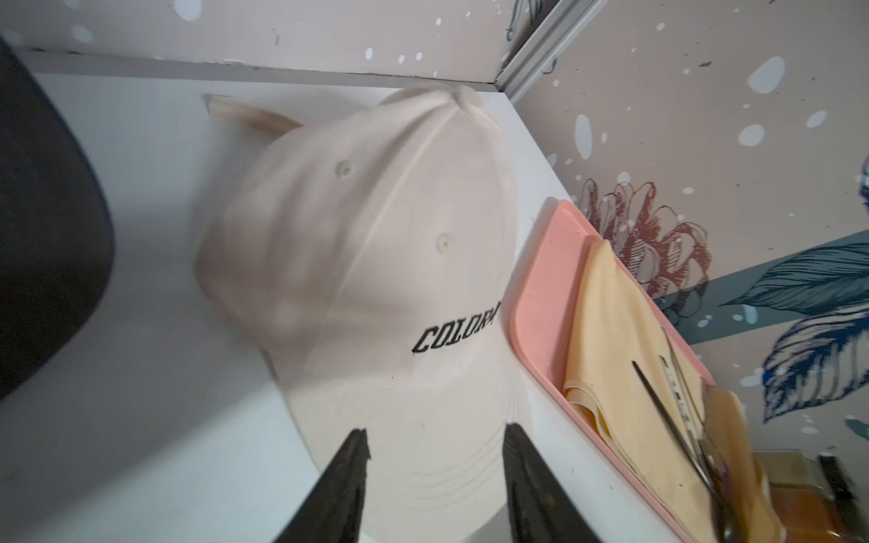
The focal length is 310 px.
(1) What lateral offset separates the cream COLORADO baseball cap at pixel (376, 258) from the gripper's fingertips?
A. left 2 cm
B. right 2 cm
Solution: A
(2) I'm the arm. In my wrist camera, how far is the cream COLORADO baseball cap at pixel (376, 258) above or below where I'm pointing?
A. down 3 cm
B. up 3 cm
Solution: B
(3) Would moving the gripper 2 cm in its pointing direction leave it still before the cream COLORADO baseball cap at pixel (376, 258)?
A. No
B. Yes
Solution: B
